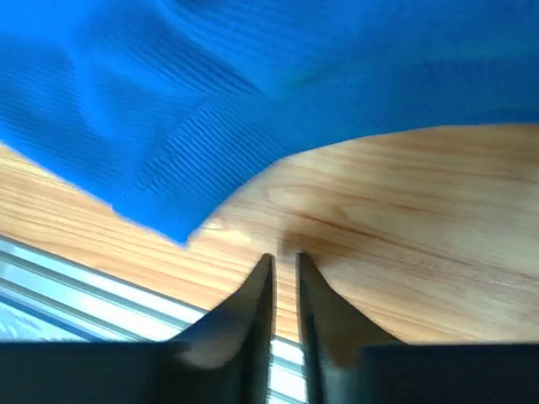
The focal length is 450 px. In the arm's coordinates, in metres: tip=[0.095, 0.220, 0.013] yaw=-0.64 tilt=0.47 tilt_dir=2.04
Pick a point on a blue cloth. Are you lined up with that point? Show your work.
Blue cloth: at (153, 64)
Where the gripper would land: (287, 263)
Error right in the image ~ -0.034 m
Error up in the image ~ 0.066 m
Image right, in the arm's axes = (cos(yaw), sin(yaw)) = (cos(-0.64), sin(-0.64)) = (0.802, -0.597)
Image up, in the arm's axes = (-sin(yaw), cos(yaw)) = (0.597, 0.802)
Move = error right * image right + error up * image up = -0.034 * (0.802, -0.597) + 0.066 * (0.597, 0.802) = (0.012, 0.073) m
Goal = tip + move = (0.095, 0.220) + (0.012, 0.073) = (0.107, 0.293) m
Distance to move = sqrt(0.012**2 + 0.073**2) = 0.074 m
Lined up (within 0.02 m)? 0.074 >= 0.02, so no
